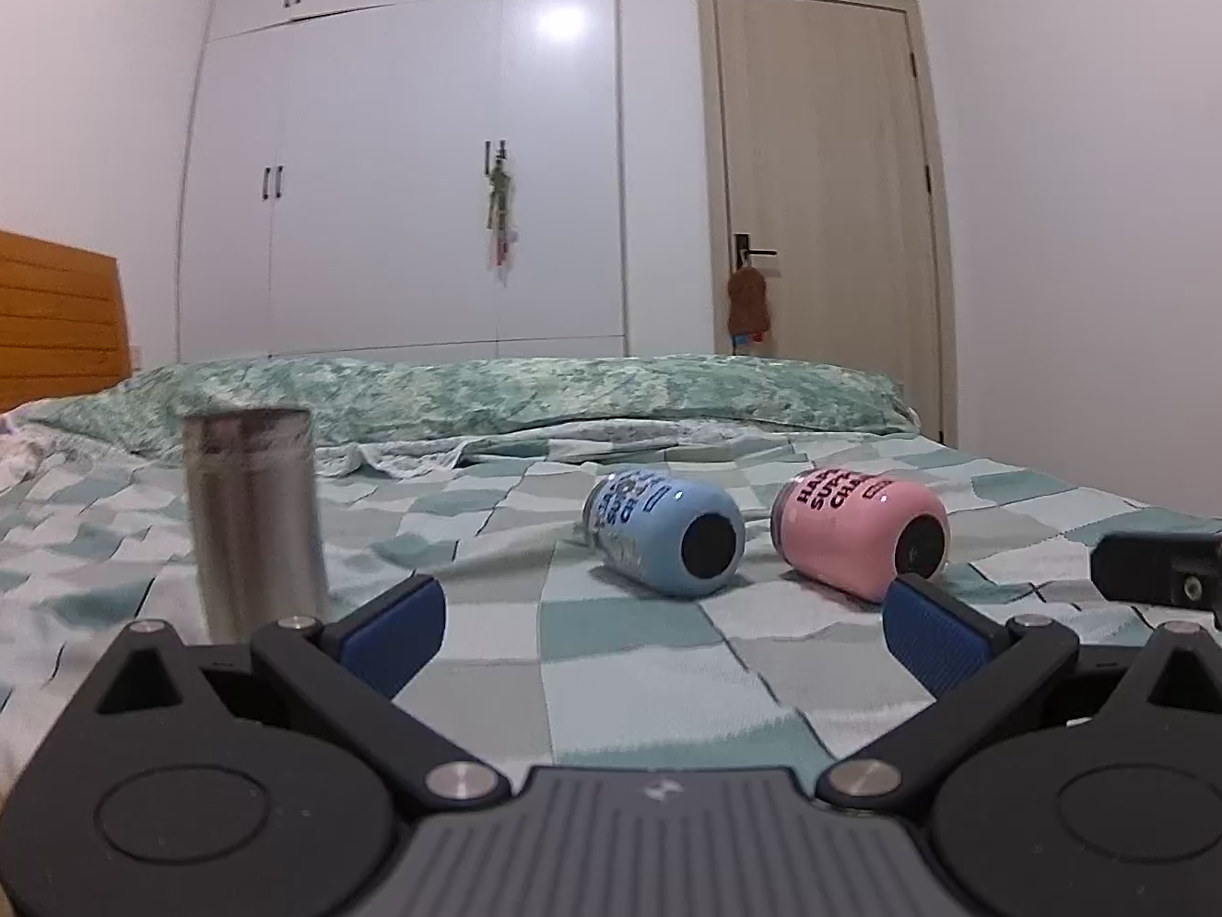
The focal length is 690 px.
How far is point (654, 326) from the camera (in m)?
2.272
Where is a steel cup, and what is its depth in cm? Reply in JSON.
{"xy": [255, 520], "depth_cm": 23.1}
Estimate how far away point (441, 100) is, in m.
2.140
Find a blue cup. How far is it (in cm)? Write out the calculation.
Pixel: (665, 534)
Opposite edges: (652, 591), (673, 476)
Span in pixels = √((673 − 652)² + (591 − 476)²) = 117 px
Physical span ≈ 7.9 cm
Distance from the camera = focal length × physical span / span in pixels = 690 × 7.9 / 117 = 46.6 cm
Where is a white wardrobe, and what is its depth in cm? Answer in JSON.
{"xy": [412, 146], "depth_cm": 214.0}
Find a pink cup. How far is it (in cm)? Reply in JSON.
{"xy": [859, 534], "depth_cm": 39.6}
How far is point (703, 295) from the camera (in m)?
2.284
